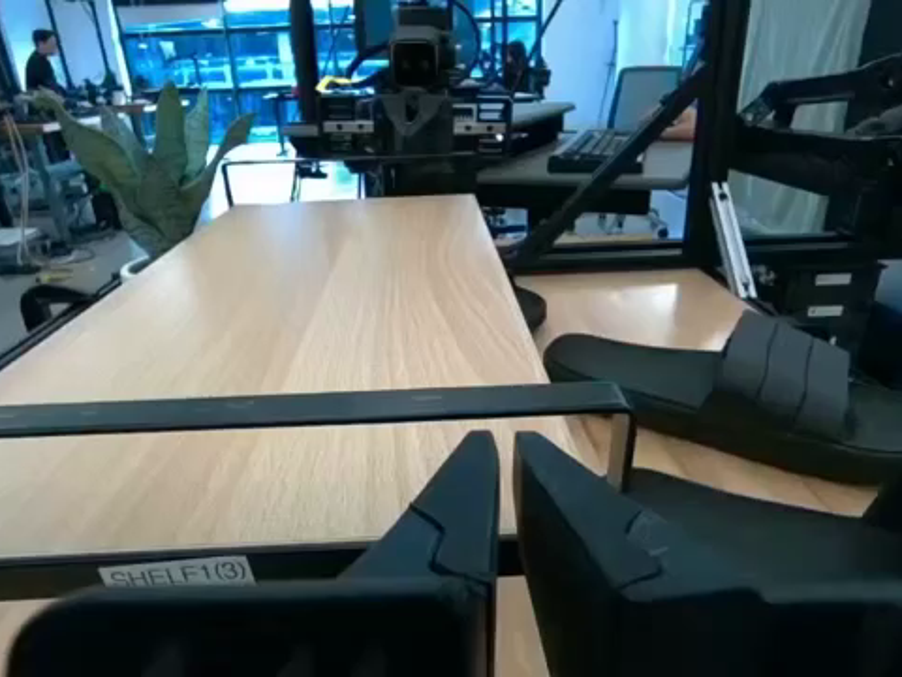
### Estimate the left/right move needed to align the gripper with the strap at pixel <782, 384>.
The horizontal offset in the image from the tool tip to the strap at pixel <782, 384> is 20.6 centimetres right.

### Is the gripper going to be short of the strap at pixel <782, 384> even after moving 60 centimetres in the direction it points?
no

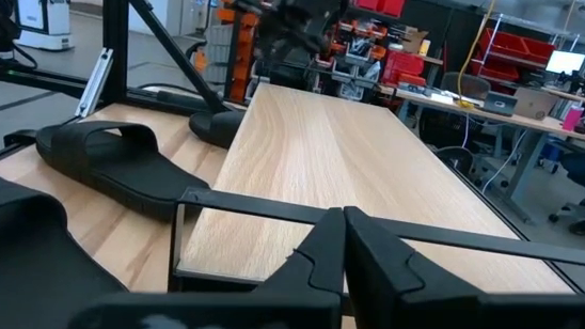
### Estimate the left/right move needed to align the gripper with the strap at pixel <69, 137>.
The horizontal offset in the image from the tool tip to the strap at pixel <69, 137> is 30.2 centimetres left.

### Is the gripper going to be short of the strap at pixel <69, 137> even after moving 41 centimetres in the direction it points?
no

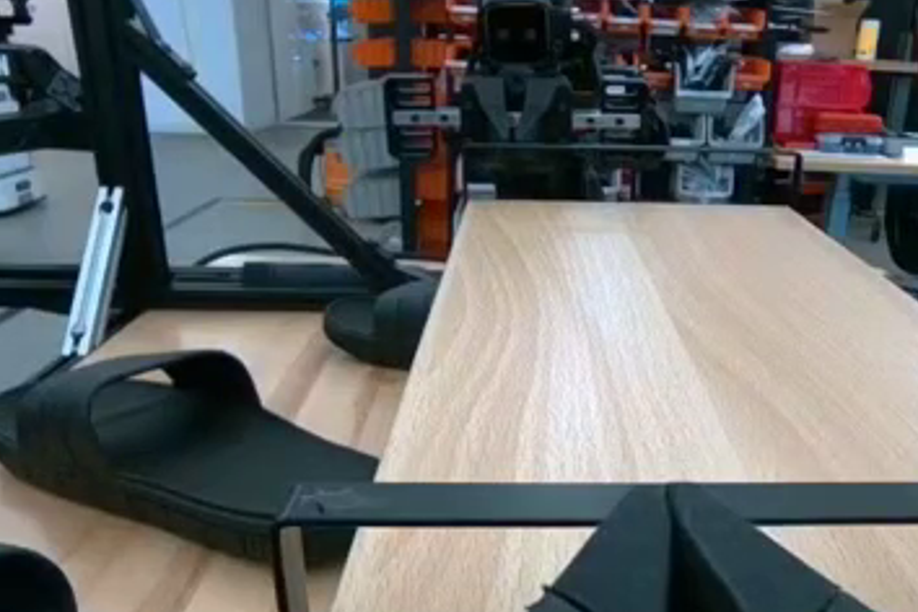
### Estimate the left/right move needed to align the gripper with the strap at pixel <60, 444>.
The horizontal offset in the image from the tool tip to the strap at pixel <60, 444> is 28.0 centimetres left.

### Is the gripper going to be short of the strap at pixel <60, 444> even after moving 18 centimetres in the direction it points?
yes

